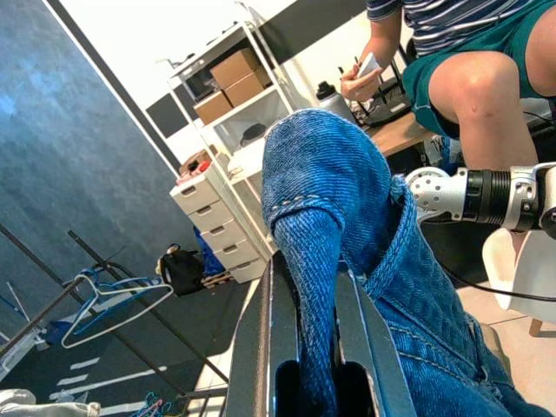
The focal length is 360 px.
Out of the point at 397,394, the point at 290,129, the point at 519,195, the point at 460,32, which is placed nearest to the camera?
the point at 397,394

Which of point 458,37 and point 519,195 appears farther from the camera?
point 458,37

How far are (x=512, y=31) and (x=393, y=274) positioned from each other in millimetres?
935

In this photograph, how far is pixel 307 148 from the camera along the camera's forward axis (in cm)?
9.7

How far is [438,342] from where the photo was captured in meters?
0.13

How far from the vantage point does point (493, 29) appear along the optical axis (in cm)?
81.1

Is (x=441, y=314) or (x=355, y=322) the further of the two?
(x=441, y=314)

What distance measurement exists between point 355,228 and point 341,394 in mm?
55

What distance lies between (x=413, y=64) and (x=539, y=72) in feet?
1.00

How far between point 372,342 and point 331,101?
1.06 meters

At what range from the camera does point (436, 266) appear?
14.3 cm

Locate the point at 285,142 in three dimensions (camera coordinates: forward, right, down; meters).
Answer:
(0.101, 0.001, -0.019)

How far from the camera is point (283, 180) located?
94 millimetres

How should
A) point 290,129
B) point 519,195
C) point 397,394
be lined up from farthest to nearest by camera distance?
point 519,195 > point 290,129 > point 397,394

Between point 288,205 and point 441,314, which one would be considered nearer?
point 288,205

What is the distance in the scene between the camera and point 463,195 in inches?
15.03

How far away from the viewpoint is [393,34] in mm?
916

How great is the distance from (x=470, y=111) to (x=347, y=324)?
0.72m

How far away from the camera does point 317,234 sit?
7.9 centimetres

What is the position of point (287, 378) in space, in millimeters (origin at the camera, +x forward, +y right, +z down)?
(65, 1, 32)

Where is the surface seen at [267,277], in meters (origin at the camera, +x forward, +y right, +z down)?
(0.088, -0.003, 0.018)

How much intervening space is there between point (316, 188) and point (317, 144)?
17mm

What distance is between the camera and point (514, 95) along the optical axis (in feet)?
2.08
